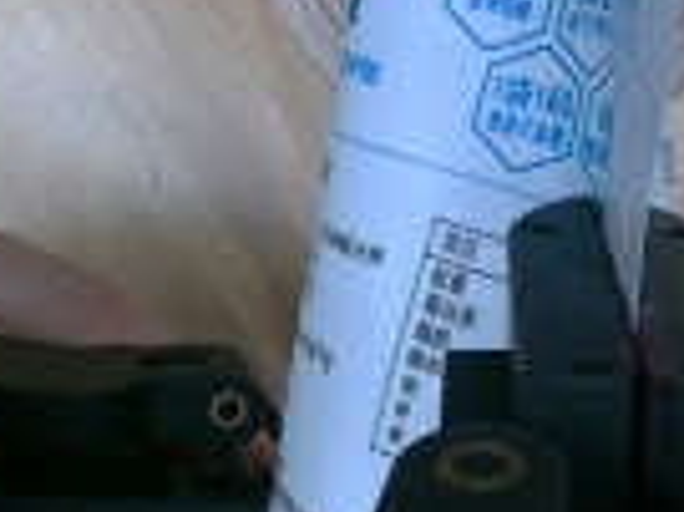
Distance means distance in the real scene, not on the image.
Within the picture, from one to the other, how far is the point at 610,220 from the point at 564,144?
0.71 inches

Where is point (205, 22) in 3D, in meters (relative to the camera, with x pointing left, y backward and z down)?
(0.031, -0.271, -0.056)

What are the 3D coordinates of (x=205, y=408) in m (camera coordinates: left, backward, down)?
(0.018, -0.157, 0.021)

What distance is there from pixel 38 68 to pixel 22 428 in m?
0.16

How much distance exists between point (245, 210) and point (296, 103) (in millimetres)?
28

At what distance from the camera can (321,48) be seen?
0.567 feet

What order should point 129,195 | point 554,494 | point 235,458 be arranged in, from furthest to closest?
point 129,195
point 235,458
point 554,494

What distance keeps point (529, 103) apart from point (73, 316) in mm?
95

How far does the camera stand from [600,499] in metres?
0.08

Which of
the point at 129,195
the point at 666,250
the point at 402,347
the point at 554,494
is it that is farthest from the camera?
the point at 129,195

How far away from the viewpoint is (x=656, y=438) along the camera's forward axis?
3.12 inches

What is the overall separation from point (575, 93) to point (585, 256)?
0.03 metres

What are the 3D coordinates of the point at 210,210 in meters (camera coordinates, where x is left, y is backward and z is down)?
(0.030, -0.271, -0.011)

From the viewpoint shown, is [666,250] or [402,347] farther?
[402,347]

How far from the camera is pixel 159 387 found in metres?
0.16

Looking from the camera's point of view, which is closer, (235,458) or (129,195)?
(235,458)

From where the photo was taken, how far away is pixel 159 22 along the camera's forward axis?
0.27 m

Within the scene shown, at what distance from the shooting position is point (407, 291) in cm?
13.6

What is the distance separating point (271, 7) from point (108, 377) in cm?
13.8

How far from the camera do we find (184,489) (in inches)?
6.18

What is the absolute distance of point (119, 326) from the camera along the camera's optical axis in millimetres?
194

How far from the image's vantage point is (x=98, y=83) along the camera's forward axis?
275 mm

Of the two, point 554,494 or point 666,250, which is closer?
point 554,494
